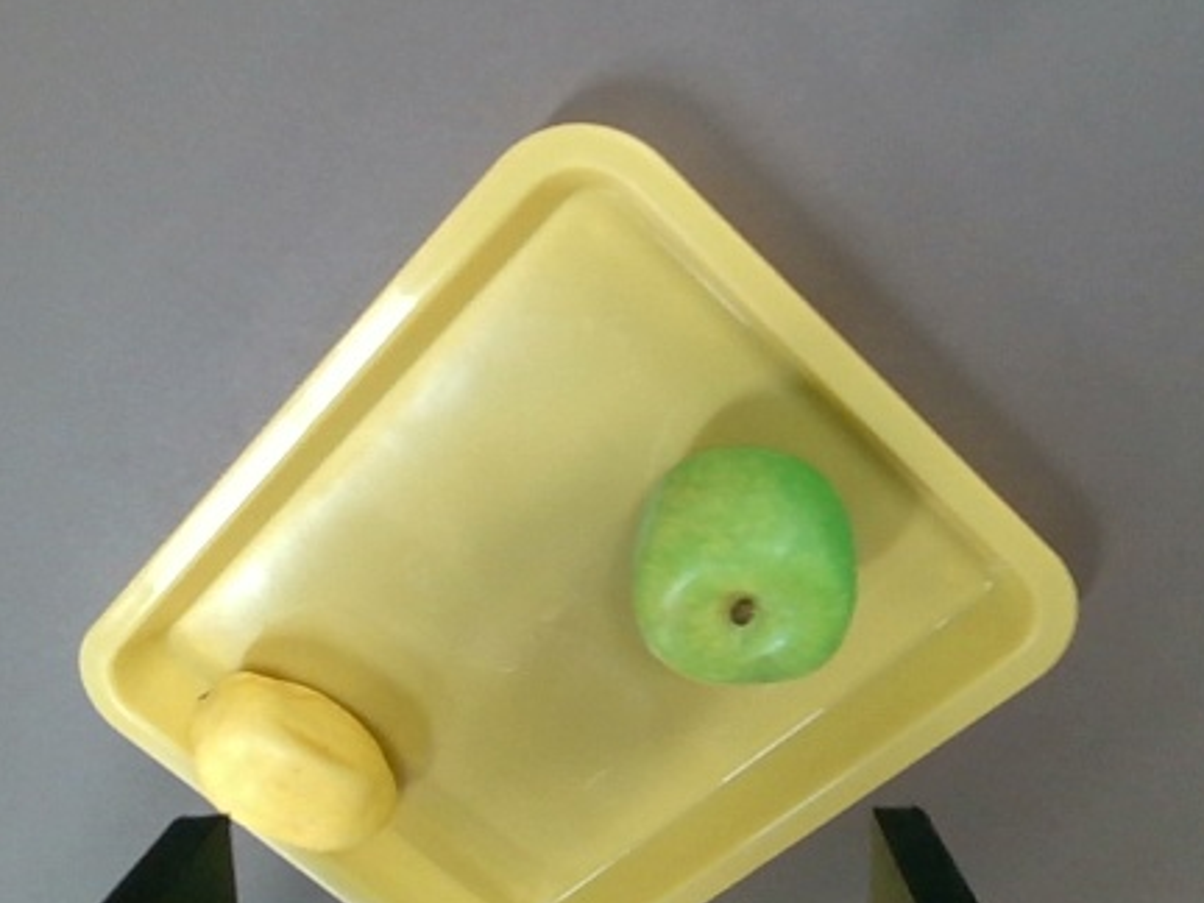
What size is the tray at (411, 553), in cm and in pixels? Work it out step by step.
True size ≈ 26.4 cm
Edge pixels: (316, 371), (789, 844)
Size in the image = sqrt((789 - 316)^2 + (844 - 371)^2) = 669 px
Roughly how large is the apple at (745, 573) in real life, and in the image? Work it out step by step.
True size ≈ 7.8 cm
Edge pixels: (745, 447), (745, 681)
Size in the image = 681 - 447 = 234 px
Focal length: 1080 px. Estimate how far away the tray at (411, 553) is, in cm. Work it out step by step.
Distance = focal length * true size / size in the image = 1080 * 26.4 / 669 = 42.6 cm
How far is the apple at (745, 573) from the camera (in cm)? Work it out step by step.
Distance = focal length * true size / size in the image = 1080 * 7.8 / 234 = 36.0 cm
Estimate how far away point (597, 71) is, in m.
0.354
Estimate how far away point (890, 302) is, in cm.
37.3
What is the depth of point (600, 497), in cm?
41.5
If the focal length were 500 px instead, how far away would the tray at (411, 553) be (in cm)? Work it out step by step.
Distance = focal length * true size / size in the image = 500 * 26.4 / 669 = 19.7 cm
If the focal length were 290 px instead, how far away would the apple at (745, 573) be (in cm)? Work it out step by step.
Distance = focal length * true size / size in the image = 290 * 7.8 / 234 = 9.7 cm
